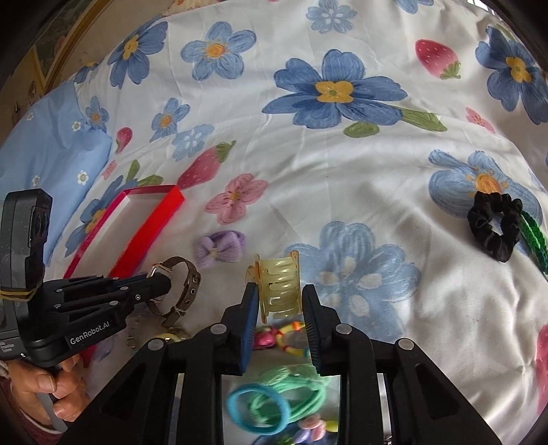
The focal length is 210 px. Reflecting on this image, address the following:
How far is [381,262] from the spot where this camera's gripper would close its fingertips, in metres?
0.080

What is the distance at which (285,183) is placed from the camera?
225 millimetres

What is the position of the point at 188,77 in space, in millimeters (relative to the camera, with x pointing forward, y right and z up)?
(383, -223, 392)

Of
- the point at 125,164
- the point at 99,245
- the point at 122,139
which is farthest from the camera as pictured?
the point at 122,139

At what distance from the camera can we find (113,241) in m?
0.288

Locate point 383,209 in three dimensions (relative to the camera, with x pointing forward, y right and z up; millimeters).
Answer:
(167, 92, 22)

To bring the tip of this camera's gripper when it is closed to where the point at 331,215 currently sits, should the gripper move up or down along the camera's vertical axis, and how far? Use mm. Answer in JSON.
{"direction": "up", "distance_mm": 53}

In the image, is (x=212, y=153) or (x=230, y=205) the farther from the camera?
(x=212, y=153)

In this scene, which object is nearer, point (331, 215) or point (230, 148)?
point (331, 215)

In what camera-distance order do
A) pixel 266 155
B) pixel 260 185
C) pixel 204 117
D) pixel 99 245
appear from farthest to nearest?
pixel 204 117 → pixel 99 245 → pixel 266 155 → pixel 260 185

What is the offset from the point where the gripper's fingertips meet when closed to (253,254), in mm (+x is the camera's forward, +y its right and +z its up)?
(54, -23, 19)

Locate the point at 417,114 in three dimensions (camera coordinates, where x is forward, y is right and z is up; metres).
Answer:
(0.254, 0.234, 0.202)

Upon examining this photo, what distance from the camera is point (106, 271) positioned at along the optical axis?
9.56 inches

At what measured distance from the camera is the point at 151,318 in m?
0.162

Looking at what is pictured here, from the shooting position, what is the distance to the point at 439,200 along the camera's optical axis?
0.156 metres

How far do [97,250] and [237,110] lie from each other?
0.414 metres

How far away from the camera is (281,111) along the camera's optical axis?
0.354 meters

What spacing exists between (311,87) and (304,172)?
0.900 feet

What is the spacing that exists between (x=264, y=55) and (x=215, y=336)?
0.513 metres

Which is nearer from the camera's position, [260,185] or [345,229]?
[345,229]

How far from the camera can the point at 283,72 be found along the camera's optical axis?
36.2 cm

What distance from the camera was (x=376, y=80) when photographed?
0.314 metres

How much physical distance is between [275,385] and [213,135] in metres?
0.421

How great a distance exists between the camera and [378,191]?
0.576 ft

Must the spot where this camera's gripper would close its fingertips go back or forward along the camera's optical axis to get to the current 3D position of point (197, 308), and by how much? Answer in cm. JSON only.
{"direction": "forward", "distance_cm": 3.4}

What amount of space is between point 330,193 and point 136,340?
23.7 cm

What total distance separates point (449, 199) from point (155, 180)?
0.489 metres
